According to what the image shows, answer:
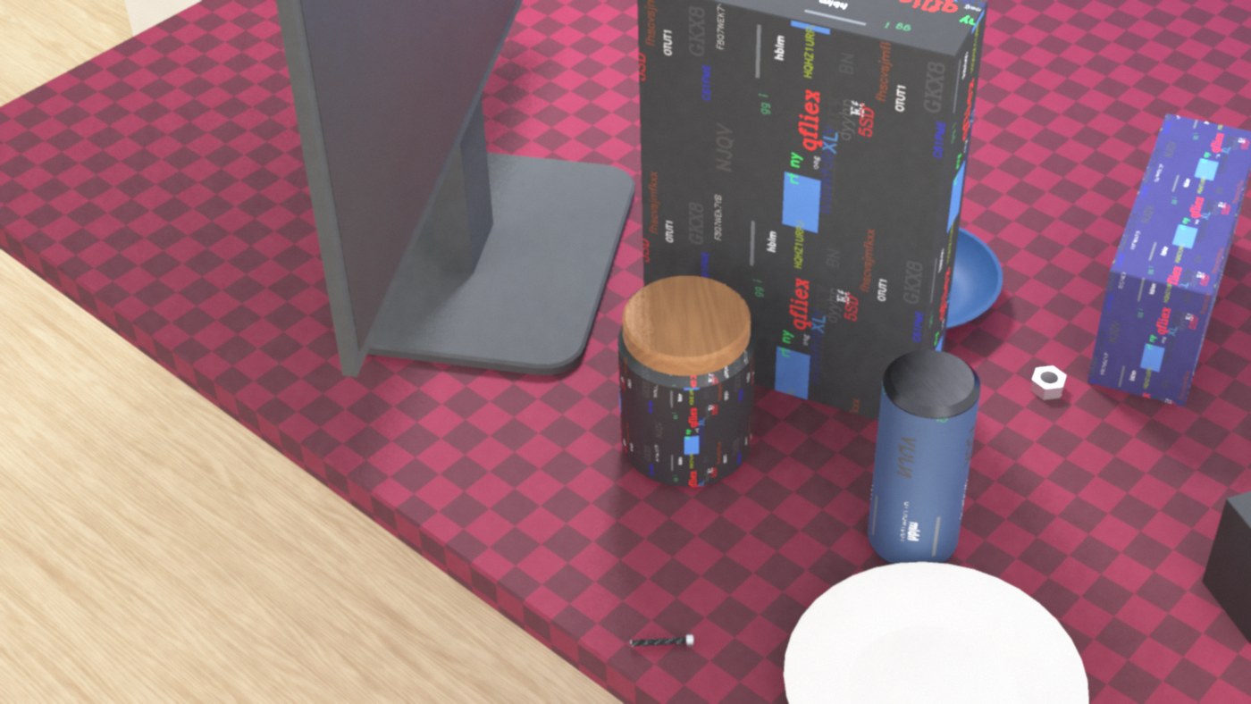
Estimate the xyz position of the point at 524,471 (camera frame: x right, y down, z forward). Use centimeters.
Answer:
(-6.3, 7.4, 114.4)

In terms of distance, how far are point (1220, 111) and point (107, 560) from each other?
1389 millimetres

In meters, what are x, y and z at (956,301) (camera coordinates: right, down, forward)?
(0.223, -0.034, 1.243)

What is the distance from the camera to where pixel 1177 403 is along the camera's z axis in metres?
1.170

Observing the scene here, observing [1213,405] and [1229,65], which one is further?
[1229,65]

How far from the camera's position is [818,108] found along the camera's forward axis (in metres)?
1.029

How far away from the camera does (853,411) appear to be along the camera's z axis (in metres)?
1.172

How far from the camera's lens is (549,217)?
1310 millimetres

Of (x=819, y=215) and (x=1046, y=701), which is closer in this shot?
(x=1046, y=701)

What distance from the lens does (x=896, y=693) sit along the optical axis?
39.76 inches

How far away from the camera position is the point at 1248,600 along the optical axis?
3.355 feet

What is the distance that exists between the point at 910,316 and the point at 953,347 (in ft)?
0.418

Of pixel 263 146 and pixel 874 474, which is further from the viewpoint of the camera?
pixel 263 146

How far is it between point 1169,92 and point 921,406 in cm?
55.3

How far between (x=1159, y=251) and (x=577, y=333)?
14.72 inches

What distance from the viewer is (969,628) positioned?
1.039 metres

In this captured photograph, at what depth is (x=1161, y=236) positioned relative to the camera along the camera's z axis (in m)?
1.146
